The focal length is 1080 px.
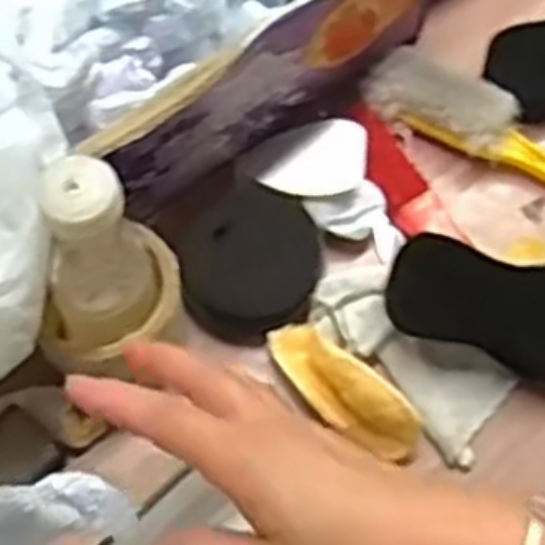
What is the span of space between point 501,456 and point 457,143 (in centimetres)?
20.4

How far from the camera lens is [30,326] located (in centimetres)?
54.8

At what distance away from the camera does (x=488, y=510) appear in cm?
39.4

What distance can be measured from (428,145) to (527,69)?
0.089 m

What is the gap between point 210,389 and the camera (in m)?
0.448

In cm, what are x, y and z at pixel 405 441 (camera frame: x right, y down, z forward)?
(7.6, 9.6, 63.2)

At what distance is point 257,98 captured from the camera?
676 mm

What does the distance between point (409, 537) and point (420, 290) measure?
0.928 ft

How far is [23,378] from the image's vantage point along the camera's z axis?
24.81 inches

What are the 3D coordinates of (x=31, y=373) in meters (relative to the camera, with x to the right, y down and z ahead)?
(-0.138, 0.057, 0.629)

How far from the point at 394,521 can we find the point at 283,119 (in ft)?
1.243

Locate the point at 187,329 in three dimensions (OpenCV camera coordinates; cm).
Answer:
(-5.4, 3.5, 69.6)

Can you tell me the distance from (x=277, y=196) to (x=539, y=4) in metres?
0.273

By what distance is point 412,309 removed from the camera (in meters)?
0.668

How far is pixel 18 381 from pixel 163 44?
21.8cm

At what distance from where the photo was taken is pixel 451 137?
71.7 cm

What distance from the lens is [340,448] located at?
0.416 meters

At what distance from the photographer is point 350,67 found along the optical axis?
2.417ft
